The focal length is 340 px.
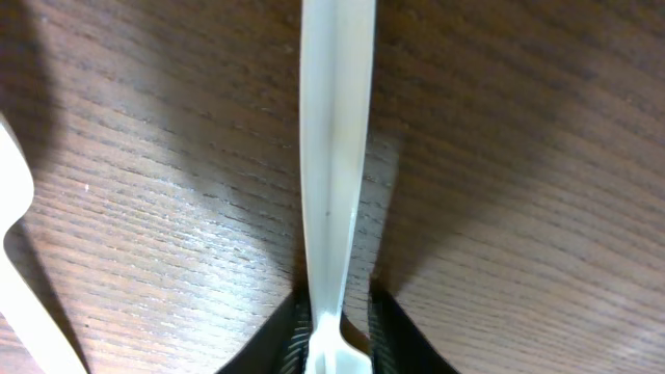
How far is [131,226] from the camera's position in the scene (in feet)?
0.257

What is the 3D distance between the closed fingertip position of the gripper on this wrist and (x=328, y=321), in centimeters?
0.5

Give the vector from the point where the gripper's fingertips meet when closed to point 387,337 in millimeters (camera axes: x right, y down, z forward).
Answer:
(12, -2, -25)

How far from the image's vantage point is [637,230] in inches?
3.13

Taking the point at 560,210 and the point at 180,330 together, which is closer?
the point at 560,210

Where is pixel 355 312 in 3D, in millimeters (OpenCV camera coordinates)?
(6, 37, 99)

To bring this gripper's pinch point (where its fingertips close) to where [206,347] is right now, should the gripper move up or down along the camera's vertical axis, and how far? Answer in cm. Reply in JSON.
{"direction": "down", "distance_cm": 2.0}

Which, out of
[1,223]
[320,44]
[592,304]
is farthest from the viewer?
[592,304]

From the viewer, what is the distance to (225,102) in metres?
0.060

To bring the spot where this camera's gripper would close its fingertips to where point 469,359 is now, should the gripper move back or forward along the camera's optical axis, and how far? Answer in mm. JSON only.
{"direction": "forward", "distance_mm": 22}

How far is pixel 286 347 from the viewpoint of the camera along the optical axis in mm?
68

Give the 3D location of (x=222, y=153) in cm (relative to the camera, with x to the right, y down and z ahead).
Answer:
(-2.2, -0.7, 6.7)

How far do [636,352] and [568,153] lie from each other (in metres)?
0.097

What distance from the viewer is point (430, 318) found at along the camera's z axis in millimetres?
101

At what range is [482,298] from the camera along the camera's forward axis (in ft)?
0.313

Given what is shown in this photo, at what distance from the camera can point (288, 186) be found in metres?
0.071

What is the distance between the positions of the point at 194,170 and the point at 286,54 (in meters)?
0.031

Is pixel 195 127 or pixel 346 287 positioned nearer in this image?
pixel 195 127

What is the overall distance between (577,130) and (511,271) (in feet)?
0.136

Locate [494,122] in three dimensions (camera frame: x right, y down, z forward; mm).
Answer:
(29, -12, 62)

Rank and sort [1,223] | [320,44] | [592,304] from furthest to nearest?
[592,304]
[1,223]
[320,44]

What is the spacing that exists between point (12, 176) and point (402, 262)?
0.284 feet

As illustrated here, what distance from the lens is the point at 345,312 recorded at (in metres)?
0.099

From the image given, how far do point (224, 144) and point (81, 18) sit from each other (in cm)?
2.9

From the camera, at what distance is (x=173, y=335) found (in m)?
0.107

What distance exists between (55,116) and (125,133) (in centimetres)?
1.2
